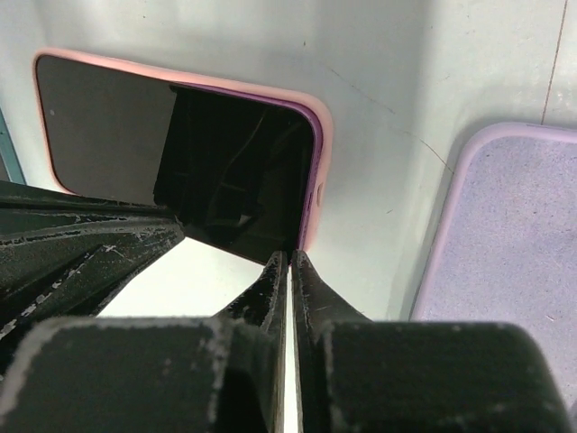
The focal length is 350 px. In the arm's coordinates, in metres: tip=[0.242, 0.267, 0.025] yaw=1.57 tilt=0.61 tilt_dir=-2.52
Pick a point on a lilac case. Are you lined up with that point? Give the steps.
Lilac case: at (501, 265)
Where the gripper would land, going straight down: (303, 242)
Offset right in the picture ≈ 0.081 m
Offset up in the picture ≈ 0.005 m, after correcting for the viewing angle (in raw pixels, the point is below the landing spot)
Picture right, in the arm's axes = (cos(yaw), sin(yaw)) = (cos(1.57), sin(1.57)) = (0.001, 1.000)
Picture up, in the arm's axes = (-sin(yaw), cos(yaw)) = (-1.000, 0.001)
Move = offset right × picture right + offset up × picture up = 0.081 × (0.001, 1.000) + 0.005 × (-1.000, 0.001) = (-0.005, 0.081) m
Target = tip + move = (0.242, 0.267) + (-0.005, 0.081) = (0.237, 0.348) m
Length of the move = √((-0.005)² + 0.081²) = 0.081 m
Lined up (within 0.02 m)? 0.081 ≥ 0.02, so no
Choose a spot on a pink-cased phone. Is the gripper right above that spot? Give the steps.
Pink-cased phone: at (301, 103)
Where the gripper would land, going straight down: (303, 242)
Offset right in the picture ≈ 0.000 m
Offset up in the picture ≈ 0.062 m
Picture right, in the arm's axes = (cos(yaw), sin(yaw)) = (cos(1.57), sin(1.57)) = (0.001, 1.000)
Picture up, in the arm's axes = (-sin(yaw), cos(yaw)) = (-1.000, 0.001)
Move = offset right × picture right + offset up × picture up = 0.000 × (0.001, 1.000) + 0.062 × (-1.000, 0.001) = (-0.062, 0.000) m
Target = tip + move = (0.242, 0.267) + (-0.062, 0.000) = (0.180, 0.267) m
Length of the move = √((-0.062)² + 0.000²) = 0.062 m
Lined up (within 0.02 m)? 0.062 ≥ 0.02, so no
